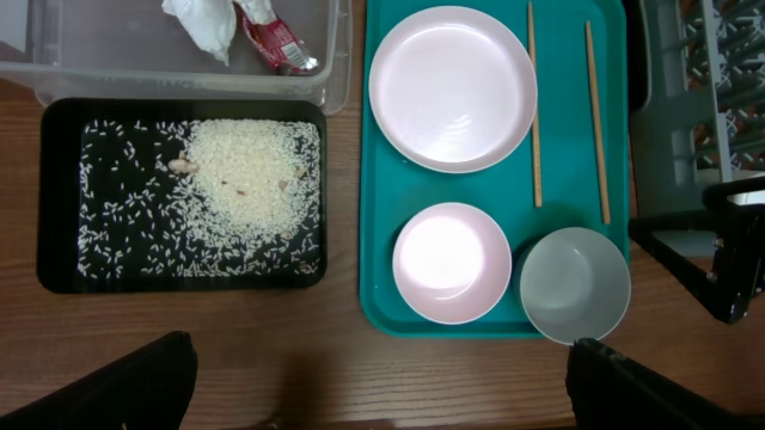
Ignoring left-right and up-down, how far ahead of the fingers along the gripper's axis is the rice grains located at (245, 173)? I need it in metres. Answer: 0.317 metres
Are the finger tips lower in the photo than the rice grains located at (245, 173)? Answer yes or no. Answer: yes
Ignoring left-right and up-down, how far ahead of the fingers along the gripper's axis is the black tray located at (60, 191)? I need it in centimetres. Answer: 28.2 centimetres
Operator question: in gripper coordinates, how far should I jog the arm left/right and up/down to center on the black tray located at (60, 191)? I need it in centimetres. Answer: 32.2 centimetres left, then 7.4 centimetres down
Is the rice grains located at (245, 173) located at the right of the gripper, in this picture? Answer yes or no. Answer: no
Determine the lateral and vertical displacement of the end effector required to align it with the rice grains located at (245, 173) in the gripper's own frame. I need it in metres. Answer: 0.147 metres left, then 0.068 metres down
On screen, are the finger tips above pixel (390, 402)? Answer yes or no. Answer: yes
